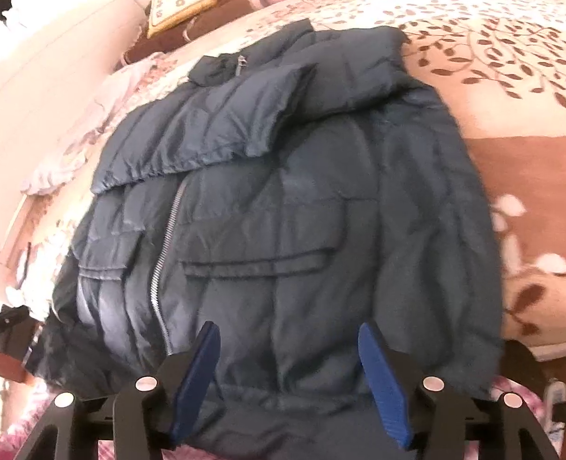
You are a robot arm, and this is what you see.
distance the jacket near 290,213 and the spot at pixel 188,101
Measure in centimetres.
26.7
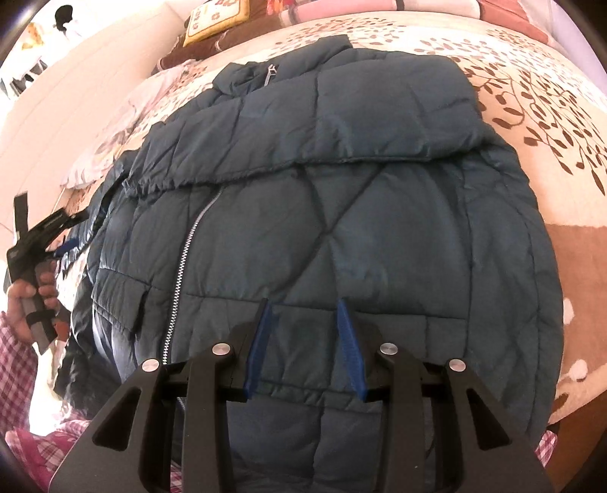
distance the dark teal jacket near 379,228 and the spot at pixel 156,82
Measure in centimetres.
105.1
